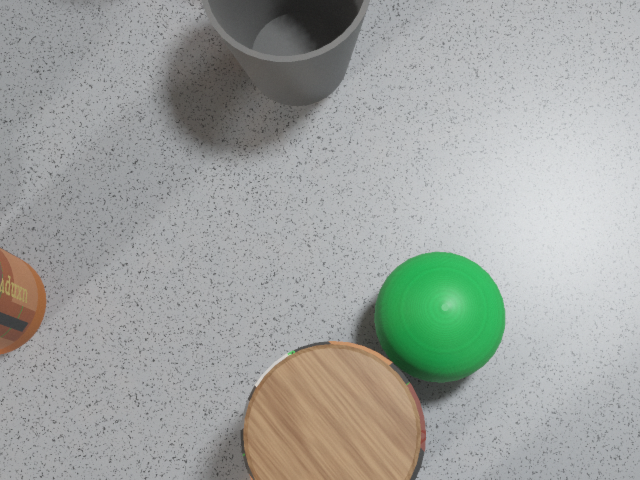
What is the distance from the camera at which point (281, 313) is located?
538 mm

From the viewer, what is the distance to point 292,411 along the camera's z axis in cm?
42.5

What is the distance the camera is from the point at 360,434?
1.383 feet

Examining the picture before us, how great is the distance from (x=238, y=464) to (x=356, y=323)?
98 millimetres

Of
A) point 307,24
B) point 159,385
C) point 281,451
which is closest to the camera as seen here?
point 281,451

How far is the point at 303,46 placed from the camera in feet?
1.86

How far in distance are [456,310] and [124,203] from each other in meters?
0.20

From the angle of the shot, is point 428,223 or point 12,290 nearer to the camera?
point 12,290

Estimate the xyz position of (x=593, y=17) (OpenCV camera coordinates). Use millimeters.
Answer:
(159, -129, 567)

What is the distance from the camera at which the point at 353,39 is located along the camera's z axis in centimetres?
48.8

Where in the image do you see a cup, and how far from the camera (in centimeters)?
(290, 38), 56.7 centimeters

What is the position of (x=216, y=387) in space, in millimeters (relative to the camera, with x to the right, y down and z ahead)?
(-56, 80, 531)

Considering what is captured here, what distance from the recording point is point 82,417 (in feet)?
1.74

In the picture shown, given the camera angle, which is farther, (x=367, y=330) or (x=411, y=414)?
(x=367, y=330)

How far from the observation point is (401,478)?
417mm

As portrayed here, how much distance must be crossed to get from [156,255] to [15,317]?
0.09m

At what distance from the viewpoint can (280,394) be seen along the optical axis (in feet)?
1.40

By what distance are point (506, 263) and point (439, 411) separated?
89 mm
